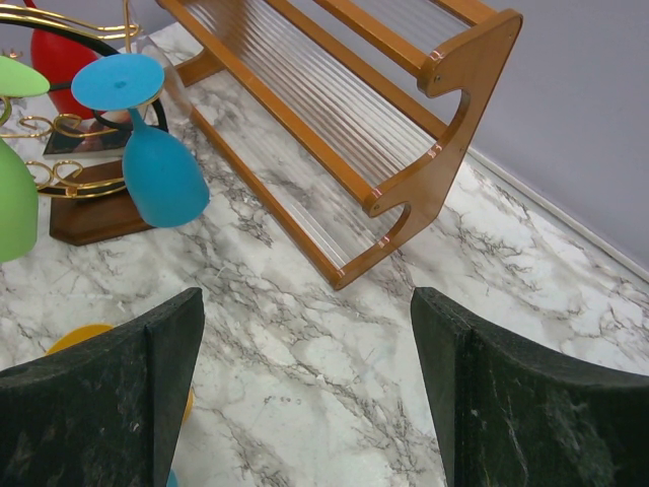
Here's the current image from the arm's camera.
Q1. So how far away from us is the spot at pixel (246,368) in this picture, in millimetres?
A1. Looks like 477 mm.

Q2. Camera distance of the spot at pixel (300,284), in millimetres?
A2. The depth is 530 mm.

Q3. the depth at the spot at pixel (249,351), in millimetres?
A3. About 487 mm.

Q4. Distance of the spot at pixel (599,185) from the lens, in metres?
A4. 0.530 m, roughly.

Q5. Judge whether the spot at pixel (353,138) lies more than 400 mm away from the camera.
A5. Yes.

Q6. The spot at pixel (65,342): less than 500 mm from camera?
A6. Yes.

